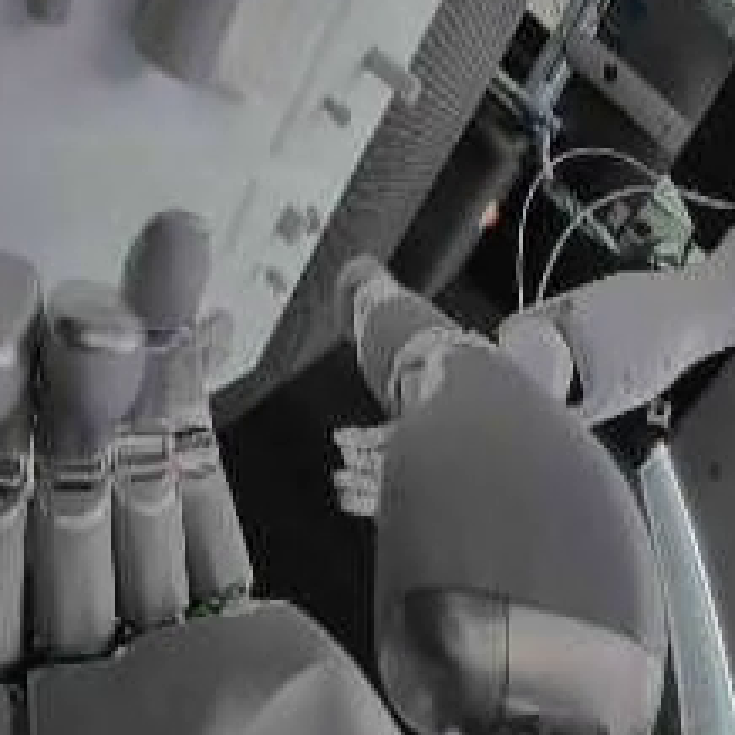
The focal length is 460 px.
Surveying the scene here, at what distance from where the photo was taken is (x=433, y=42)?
406mm

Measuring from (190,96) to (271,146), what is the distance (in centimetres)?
9.0

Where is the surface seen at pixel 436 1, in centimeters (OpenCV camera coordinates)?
(7.3, -25.5, 35.4)

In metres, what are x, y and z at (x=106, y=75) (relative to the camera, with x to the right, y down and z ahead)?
(-0.098, -0.093, 0.141)

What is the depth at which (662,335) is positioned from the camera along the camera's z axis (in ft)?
1.334

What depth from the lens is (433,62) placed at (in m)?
0.440

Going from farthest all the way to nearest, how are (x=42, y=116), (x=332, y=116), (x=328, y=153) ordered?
1. (x=328, y=153)
2. (x=332, y=116)
3. (x=42, y=116)

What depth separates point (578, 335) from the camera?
1.464 feet

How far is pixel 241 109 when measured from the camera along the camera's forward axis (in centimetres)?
22.6

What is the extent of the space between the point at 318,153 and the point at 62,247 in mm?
214

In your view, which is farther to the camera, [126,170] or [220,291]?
[220,291]

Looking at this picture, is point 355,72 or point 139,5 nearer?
point 139,5

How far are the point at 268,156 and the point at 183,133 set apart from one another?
3.35 inches

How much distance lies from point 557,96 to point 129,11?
1246mm

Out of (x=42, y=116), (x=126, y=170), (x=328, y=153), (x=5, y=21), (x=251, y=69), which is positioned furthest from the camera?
(x=328, y=153)

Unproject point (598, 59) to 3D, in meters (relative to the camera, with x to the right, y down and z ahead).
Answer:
(0.607, -0.594, 0.983)

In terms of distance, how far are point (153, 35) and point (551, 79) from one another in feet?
3.867

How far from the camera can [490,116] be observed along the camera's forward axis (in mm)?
1343

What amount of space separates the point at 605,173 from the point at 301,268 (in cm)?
100.8

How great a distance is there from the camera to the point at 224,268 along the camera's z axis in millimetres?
315

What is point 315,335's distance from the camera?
684 mm

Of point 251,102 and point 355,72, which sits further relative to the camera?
point 355,72

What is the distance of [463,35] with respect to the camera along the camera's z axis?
463 millimetres
